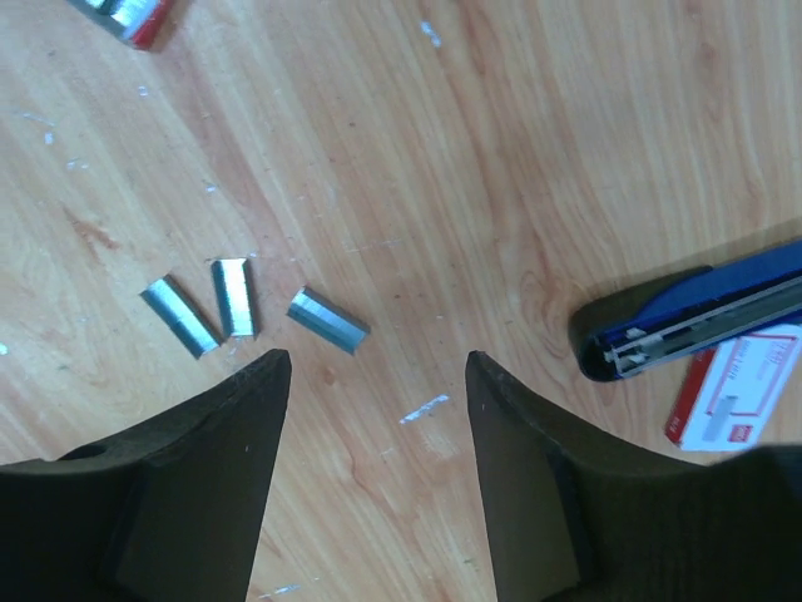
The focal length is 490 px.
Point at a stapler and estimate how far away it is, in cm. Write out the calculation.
Location: (667, 319)
Edge pixels: (680, 272), (704, 347)
Apparent size = √((704 − 680)² + (347 − 272)²) = 79 px
Real size ≈ 3.3 cm
Depth = focal length × real size / apparent size = 490 × 3.3 / 79 = 20.5 cm
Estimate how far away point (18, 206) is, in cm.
18.5
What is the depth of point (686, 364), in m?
0.225
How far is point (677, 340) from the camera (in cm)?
18.7
